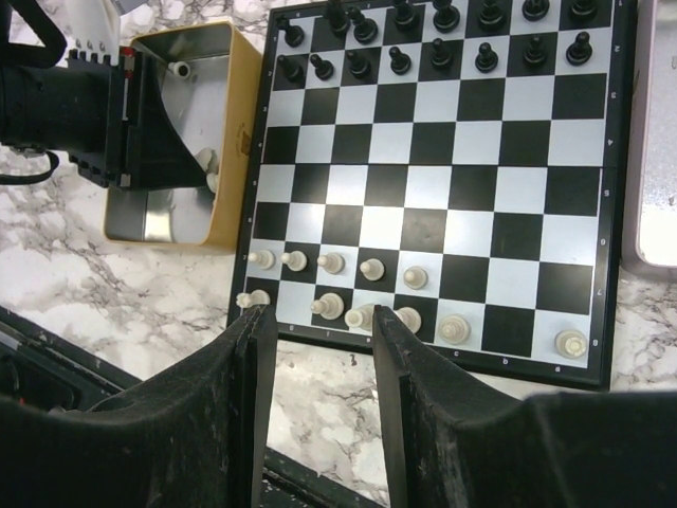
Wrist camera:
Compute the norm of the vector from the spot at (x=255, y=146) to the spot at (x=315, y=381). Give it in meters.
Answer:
0.201 m
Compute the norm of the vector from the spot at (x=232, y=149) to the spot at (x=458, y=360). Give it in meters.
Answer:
0.239 m
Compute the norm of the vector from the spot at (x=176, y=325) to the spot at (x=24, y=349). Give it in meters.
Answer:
0.202 m
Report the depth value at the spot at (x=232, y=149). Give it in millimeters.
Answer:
374 mm
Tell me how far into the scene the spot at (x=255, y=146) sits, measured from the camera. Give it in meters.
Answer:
0.391 m
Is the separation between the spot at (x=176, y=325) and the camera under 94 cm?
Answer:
yes
